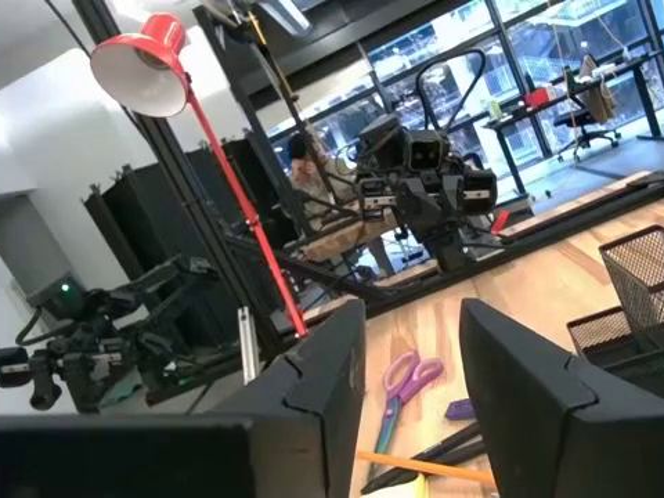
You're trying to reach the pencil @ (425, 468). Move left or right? Right
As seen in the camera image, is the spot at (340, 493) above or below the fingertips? Below
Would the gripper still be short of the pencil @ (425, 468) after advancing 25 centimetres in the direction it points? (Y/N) N
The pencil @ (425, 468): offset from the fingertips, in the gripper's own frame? 2.8 centimetres to the right, then 25.2 centimetres down, then 19.4 centimetres forward
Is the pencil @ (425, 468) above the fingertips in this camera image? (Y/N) N
